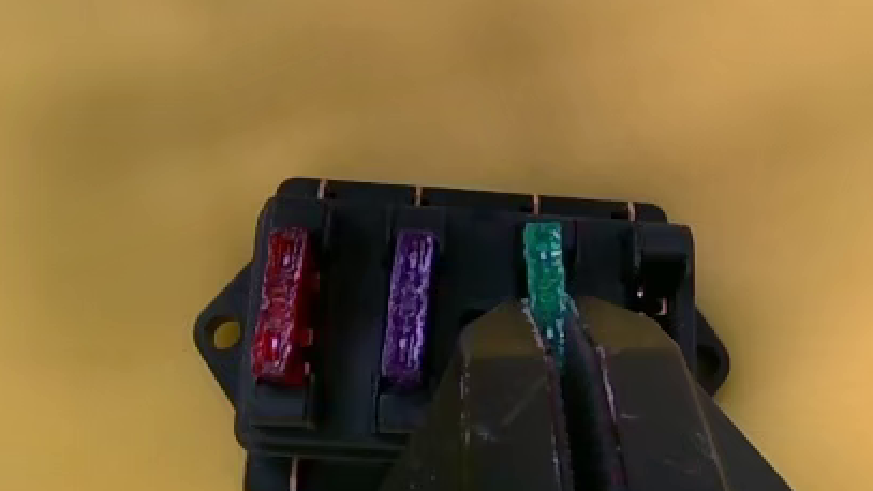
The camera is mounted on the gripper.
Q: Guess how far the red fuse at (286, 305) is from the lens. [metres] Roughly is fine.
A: Approx. 0.11m.
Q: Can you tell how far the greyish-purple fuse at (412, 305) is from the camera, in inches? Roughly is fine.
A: Approx. 5in.
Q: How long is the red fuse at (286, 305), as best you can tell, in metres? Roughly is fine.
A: Approx. 0.02m.
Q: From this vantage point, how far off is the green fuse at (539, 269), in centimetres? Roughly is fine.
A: Approx. 11cm.
